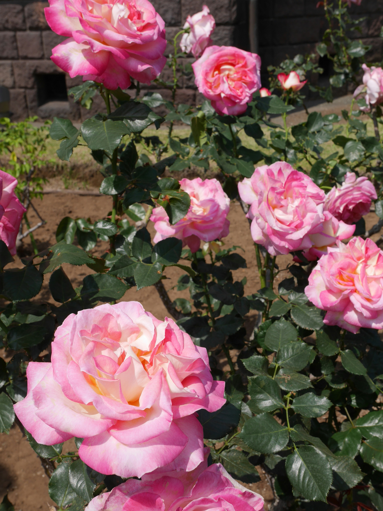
Q1. For a two-finger grasp, how wide is the large pink rose seen at (123, 392) in cm?
A1. 13.2

Q2. Give me the range from the camera to the large pink rose seen at (123, 392). I need it in cm.
A2. 43.3

Q3. Estimate the distance from the camera to the green leaf seen at (309, 473). I need it in cm.
A3. 49.1

Q4. Does the green leaf seen at (309, 473) surpass 3 cm in width? Reply YES or NO.
A4. YES

